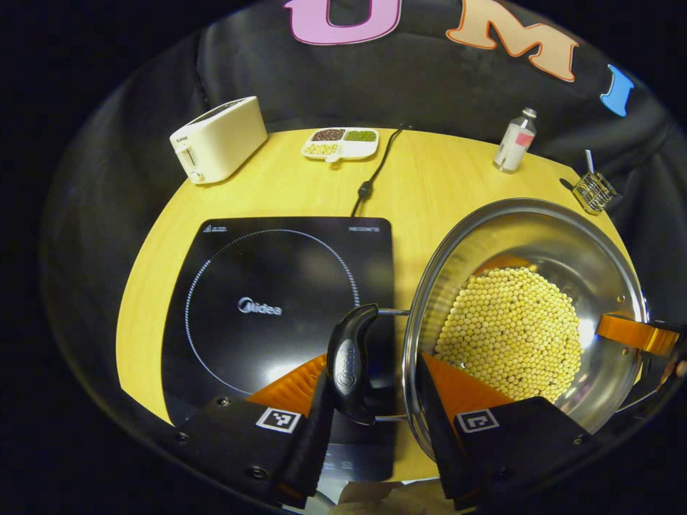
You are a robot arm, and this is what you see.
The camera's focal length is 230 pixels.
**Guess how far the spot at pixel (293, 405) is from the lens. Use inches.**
About 3.1 in

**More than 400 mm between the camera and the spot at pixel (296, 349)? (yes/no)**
No

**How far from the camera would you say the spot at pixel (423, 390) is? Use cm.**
About 8.8 cm

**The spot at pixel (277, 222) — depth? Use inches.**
About 10.5 in

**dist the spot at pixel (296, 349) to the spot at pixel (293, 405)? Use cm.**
About 11.1 cm

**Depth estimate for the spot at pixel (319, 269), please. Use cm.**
About 23.0 cm

